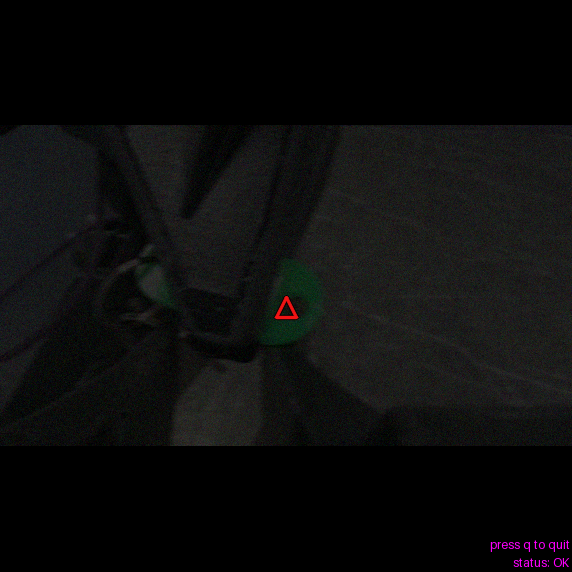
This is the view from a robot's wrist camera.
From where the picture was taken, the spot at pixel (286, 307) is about 13 cm away.
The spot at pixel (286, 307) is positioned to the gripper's right.
